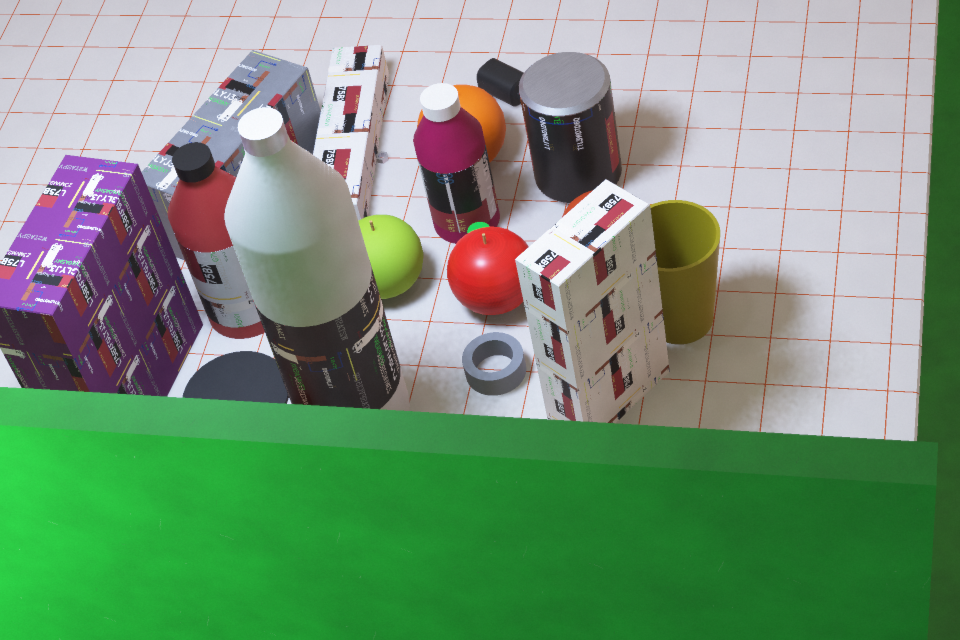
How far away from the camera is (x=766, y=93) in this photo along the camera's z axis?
1.634m

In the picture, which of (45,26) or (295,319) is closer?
(295,319)

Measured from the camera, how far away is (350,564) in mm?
838

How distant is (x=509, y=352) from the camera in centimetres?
148.0

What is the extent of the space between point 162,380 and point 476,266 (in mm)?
266

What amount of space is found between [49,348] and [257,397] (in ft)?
0.630

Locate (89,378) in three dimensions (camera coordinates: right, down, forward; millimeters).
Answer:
(-286, 43, 1390)

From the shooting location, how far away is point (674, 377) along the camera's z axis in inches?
57.12

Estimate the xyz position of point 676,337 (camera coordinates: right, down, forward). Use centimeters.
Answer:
(15.1, 1.3, 146.3)

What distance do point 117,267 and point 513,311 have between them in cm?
31.7

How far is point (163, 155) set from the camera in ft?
5.135

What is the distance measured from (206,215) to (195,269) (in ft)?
0.201

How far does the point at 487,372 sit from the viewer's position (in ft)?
4.780

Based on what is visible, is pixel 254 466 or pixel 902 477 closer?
pixel 902 477

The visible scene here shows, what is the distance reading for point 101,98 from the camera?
1.760m

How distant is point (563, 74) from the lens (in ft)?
5.005

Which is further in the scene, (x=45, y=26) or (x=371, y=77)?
(x=45, y=26)
